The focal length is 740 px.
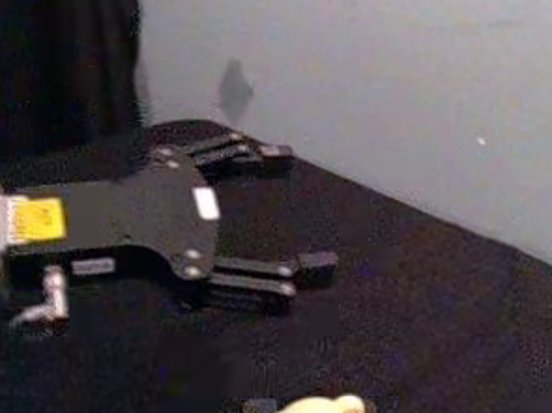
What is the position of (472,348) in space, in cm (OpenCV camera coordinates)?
(12.1, 8.7, 45.6)

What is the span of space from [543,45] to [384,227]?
0.190 meters

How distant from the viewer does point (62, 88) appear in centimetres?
96.1

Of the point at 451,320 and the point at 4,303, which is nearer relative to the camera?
the point at 4,303

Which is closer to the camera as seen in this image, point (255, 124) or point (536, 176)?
point (536, 176)

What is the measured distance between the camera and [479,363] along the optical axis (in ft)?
1.452

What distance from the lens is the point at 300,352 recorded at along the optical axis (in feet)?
1.518

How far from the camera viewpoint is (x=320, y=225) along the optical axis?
2.021ft

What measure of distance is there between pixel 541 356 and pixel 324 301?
14.6 centimetres

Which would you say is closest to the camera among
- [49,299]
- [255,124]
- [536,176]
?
[49,299]

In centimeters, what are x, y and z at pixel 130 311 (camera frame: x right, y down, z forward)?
(-10.1, 7.2, 51.2)

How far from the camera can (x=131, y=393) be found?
434 mm

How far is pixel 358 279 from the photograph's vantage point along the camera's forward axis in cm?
53.6

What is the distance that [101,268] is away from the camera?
0.337 meters

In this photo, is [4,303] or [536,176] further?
[536,176]

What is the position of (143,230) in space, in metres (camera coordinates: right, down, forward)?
(-0.060, 0.011, 0.335)

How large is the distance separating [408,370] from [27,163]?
1.628ft

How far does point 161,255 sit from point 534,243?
333mm

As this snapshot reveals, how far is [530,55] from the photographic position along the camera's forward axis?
19.96 inches

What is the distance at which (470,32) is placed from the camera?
54.1cm

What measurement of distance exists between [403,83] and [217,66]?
28.2 centimetres

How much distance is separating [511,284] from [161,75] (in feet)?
1.876

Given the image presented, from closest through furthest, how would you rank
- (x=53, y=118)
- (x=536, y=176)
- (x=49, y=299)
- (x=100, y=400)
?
(x=49, y=299) < (x=100, y=400) < (x=536, y=176) < (x=53, y=118)
